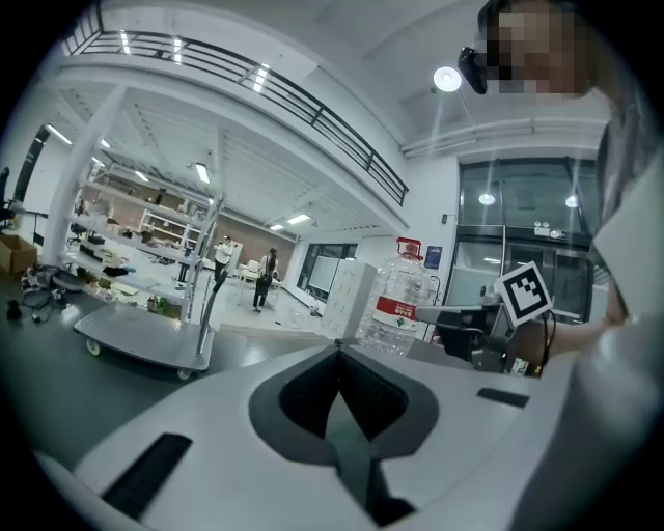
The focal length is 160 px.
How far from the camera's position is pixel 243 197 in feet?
14.012

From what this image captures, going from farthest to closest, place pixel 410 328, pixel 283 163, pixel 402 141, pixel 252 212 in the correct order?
pixel 252 212
pixel 402 141
pixel 283 163
pixel 410 328

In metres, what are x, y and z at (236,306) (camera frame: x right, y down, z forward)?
(-2.364, 0.896, 3.311)

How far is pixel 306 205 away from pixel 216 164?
2.277 meters

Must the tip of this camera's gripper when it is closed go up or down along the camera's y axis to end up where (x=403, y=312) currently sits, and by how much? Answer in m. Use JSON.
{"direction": "down", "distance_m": 0.116}

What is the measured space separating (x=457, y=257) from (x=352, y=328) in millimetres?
2708

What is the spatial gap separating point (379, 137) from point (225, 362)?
4.720 meters

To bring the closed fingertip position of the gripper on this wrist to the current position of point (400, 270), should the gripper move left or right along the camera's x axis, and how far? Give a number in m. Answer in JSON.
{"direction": "right", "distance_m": 0.263}

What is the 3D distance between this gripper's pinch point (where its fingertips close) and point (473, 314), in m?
0.180

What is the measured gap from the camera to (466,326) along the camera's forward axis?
168 mm

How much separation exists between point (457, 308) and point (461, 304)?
10.390 feet

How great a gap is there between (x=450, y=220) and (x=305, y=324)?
4.050m

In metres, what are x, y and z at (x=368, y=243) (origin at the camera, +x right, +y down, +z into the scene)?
(0.885, -0.691, 4.181)

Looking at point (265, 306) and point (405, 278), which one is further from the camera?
point (265, 306)

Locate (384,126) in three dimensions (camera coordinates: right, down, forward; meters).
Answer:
(1.188, -3.527, 3.010)

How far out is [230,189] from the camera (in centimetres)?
377.4

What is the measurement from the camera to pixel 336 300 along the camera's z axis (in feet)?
12.621

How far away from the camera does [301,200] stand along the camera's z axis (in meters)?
3.419

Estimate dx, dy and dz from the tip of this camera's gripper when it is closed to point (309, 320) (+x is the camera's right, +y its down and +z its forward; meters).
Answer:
(-0.736, 1.392, 4.078)

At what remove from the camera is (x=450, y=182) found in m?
2.758

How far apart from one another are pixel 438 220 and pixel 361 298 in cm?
237.4

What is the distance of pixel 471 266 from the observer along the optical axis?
2.437 metres

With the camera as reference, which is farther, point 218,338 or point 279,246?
point 279,246

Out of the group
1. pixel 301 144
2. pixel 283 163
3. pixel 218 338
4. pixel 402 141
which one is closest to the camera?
pixel 218 338

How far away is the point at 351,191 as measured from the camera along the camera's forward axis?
232.5 cm

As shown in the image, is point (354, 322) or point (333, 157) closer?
point (333, 157)

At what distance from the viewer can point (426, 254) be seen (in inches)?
113.73
